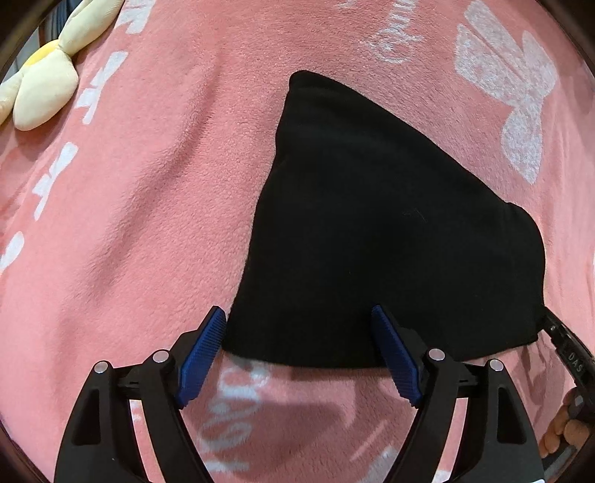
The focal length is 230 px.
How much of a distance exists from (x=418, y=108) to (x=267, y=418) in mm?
287

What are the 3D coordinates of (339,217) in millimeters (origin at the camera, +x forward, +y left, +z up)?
(134, -24, 19)

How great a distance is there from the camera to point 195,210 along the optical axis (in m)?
0.16

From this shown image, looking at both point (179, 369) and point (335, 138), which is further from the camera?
point (335, 138)

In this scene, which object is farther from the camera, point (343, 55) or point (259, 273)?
point (343, 55)

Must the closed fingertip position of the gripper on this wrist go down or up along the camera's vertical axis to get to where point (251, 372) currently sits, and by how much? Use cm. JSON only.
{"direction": "down", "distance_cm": 3.3}

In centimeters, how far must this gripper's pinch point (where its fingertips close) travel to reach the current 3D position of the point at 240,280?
4.2

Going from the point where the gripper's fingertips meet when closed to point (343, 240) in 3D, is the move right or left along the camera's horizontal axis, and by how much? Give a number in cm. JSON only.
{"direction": "right", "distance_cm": 2.6}

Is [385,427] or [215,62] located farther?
[215,62]

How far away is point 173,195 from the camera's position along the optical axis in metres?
0.16

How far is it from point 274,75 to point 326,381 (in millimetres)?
241

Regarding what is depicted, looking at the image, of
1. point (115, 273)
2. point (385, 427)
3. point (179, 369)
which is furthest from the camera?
point (115, 273)

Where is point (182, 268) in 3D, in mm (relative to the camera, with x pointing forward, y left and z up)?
(140, 78, -13)

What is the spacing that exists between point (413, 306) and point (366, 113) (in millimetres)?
155

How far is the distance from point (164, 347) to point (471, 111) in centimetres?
36.9

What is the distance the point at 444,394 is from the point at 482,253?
153 millimetres

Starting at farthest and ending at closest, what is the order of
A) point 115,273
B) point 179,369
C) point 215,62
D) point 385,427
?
point 215,62 → point 115,273 → point 385,427 → point 179,369

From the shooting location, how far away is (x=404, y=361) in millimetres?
73

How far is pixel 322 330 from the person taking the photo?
0.12m

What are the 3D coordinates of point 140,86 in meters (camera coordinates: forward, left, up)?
(0.159, 0.176, 0.182)

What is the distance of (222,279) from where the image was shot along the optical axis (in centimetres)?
14.1

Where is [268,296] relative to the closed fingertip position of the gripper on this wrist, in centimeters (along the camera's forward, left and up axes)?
(-1.0, 1.6, 1.0)

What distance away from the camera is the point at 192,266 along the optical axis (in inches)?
5.58

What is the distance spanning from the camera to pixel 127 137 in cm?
16.6

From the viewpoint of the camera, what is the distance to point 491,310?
0.14m

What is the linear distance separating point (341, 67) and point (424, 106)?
0.10m

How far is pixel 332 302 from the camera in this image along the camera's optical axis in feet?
0.40
